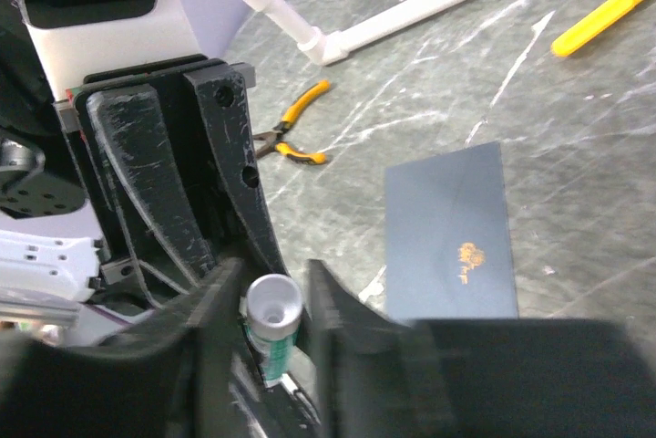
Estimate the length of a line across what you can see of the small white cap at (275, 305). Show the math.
True size ≈ 2.3 cm
Opposite edges: (275, 274), (275, 339)
Size in the image = 339 - 274 = 65 px
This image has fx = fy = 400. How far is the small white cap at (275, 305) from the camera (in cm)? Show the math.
Distance = focal length · true size / size in the image = 400 · 2.3 / 65 = 14.2 cm
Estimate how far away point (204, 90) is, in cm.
14.6
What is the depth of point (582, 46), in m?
0.332
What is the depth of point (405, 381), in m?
0.033
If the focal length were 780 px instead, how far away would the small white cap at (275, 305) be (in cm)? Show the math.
Distance = focal length · true size / size in the image = 780 · 2.3 / 65 = 27.6 cm
